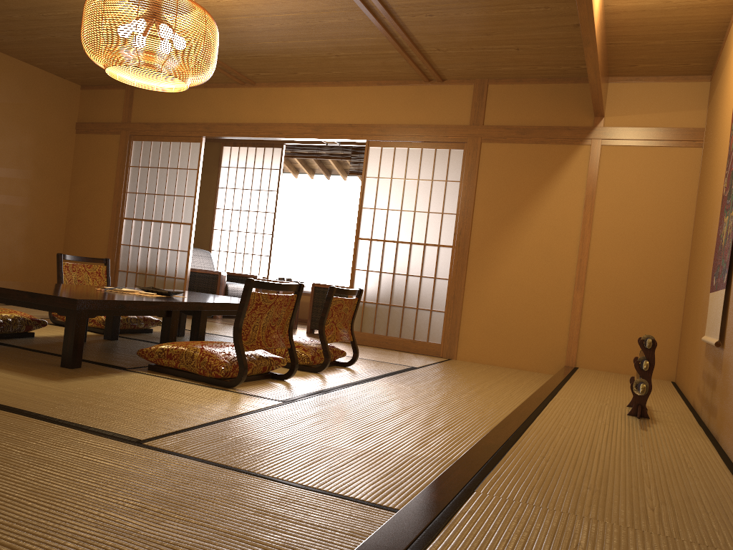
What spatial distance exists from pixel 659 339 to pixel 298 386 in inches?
124

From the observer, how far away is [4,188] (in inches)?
263

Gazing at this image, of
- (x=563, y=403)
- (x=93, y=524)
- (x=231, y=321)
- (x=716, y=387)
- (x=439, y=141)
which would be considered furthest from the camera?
(x=231, y=321)

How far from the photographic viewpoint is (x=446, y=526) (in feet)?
4.44

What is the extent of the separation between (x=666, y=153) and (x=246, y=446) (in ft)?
14.3

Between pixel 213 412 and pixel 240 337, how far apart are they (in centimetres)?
61

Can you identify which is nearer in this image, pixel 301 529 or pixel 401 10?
pixel 301 529

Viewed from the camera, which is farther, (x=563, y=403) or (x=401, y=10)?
(x=401, y=10)

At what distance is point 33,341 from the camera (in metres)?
3.86

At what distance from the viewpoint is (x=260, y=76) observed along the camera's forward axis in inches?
248

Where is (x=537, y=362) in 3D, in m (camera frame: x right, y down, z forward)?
(1.45, 0.63, 5.37)

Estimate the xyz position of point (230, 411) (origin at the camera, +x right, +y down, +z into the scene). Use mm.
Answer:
(-557, 508, 2606)

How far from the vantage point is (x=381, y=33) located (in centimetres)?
486

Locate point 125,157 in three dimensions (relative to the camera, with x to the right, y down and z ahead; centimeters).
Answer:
(-271, -147, 713)

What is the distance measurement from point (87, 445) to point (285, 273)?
524 inches

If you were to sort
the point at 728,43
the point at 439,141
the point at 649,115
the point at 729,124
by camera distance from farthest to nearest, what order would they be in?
the point at 439,141
the point at 649,115
the point at 728,43
the point at 729,124

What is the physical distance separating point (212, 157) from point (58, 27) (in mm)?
3274

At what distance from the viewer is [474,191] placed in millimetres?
5615

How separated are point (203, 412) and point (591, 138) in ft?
13.4

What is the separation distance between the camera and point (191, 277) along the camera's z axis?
282 inches

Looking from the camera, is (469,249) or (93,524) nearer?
(93,524)

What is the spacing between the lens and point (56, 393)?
2.57m

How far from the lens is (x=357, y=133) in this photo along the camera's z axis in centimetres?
606
